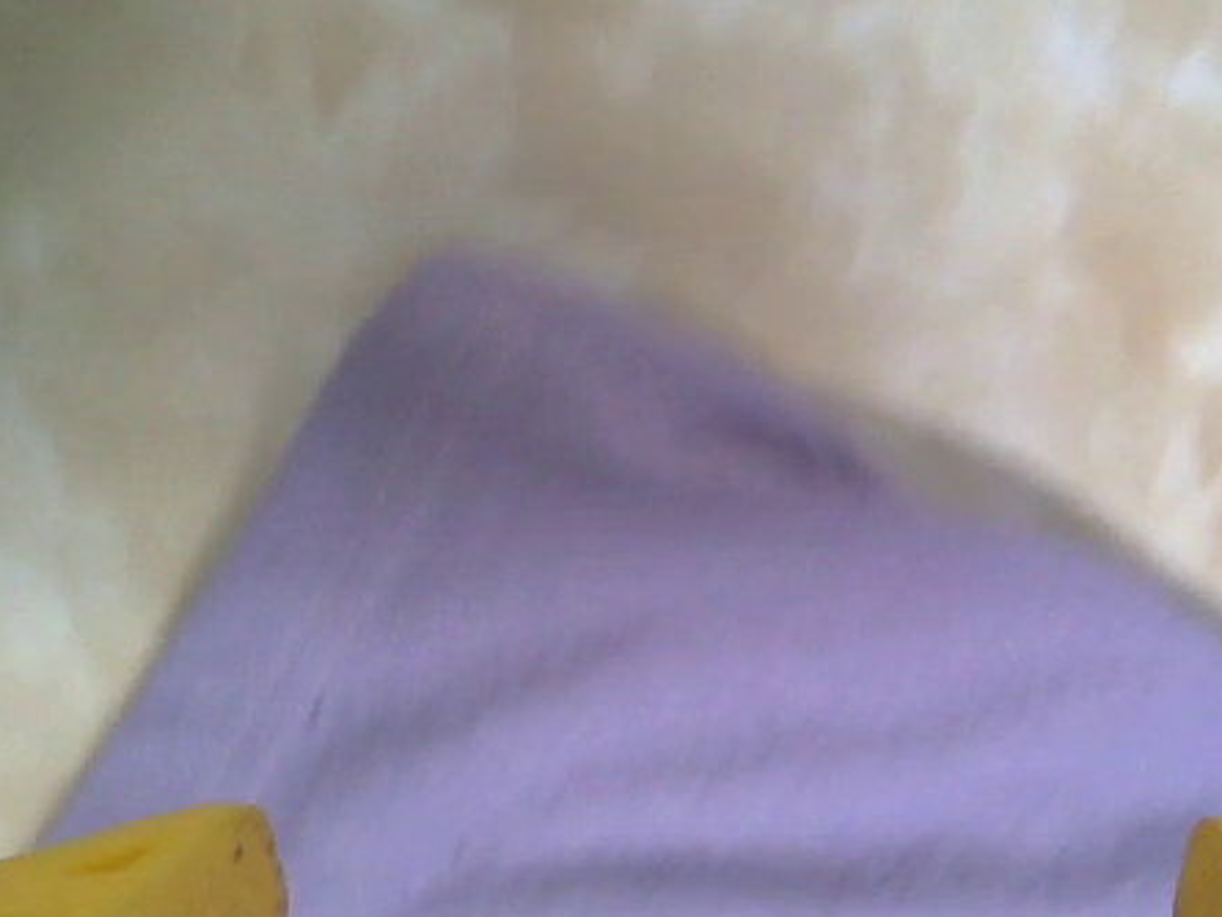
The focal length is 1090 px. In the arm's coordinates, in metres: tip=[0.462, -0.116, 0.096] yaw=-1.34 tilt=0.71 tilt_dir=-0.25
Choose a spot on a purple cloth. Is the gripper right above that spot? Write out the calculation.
Purple cloth: pixel (705, 777)
Spot straight below the gripper: (541, 769)
Offset right in the picture: about 0.027 m
Offset up in the picture: about -0.002 m
Picture right, in the arm's axes = (cos(yaw), sin(yaw)) = (cos(-1.34), sin(-1.34)) = (0.229, -0.973)
Picture up, in the arm's axes = (-sin(yaw), cos(yaw)) = (0.973, 0.229)
Move = offset right * picture right + offset up * picture up = 0.027 * (0.229, -0.973) + (-0.002) * (0.973, 0.229) = (0.004, -0.027) m
Goal = tip + move = (0.462, -0.116) + (0.004, -0.027) = (0.466, -0.143) m
Distance to move = sqrt(0.004^2 + (-0.027)^2) = 0.027 m
Lined up (within 0.02 m)? 0.027 >= 0.02, so no
